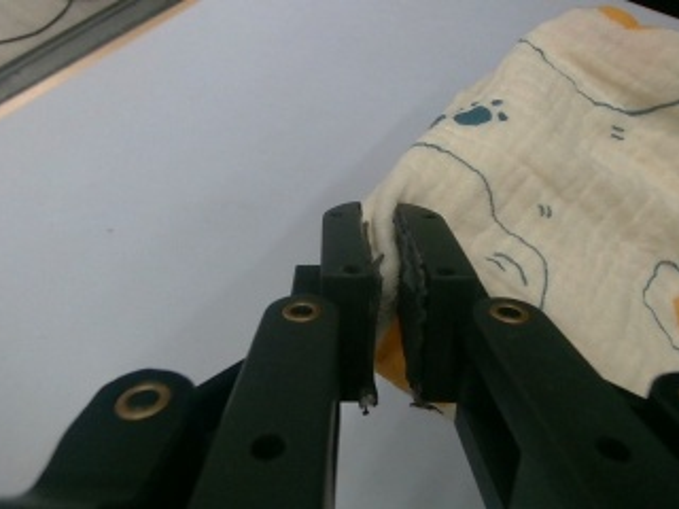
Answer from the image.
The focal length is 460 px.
depth from camera for the point at 39,391
Approximately 19.7 centimeters.
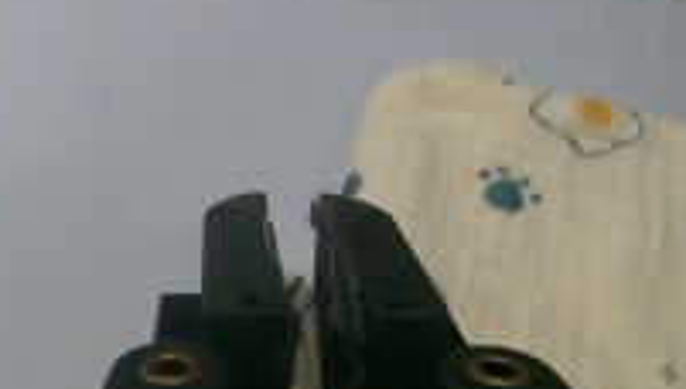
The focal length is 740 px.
depth from camera for the point at 592,315
Approximately 18.5 centimeters.
